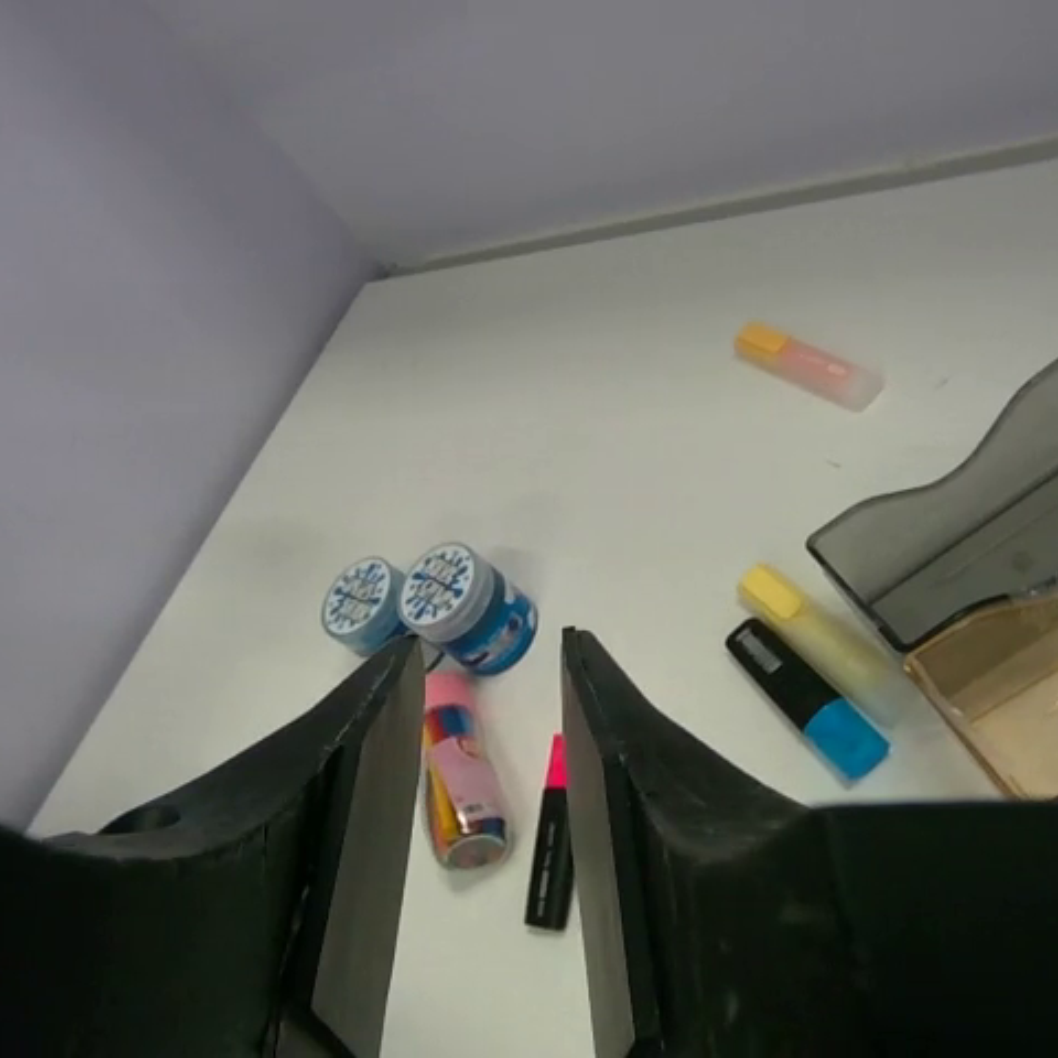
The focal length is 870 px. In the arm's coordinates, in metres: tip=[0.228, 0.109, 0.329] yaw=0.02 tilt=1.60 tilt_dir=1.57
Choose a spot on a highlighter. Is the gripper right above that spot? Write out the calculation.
Highlighter: pixel (829, 721)
Spot straight below the gripper: (925, 1020)
Error right in the image ~ -0.003 m
Error up in the image ~ 0.124 m
Image right, in the arm's axes = (cos(yaw), sin(yaw)) = (cos(0.02), sin(0.02)) = (1.000, 0.020)
Image up, in the arm's axes = (-sin(yaw), cos(yaw)) = (-0.020, 1.000)
Move = error right * image right + error up * image up = -0.003 * (1.000, 0.020) + 0.124 * (-0.020, 1.000) = (-0.005, 0.124) m
Goal = tip + move = (0.228, 0.109) + (-0.005, 0.124) = (0.223, 0.233) m
Length of the move = sqrt((-0.005)**2 + 0.124**2) = 0.124 m
Lined up (within 0.02 m)? 0.124 >= 0.02, so no
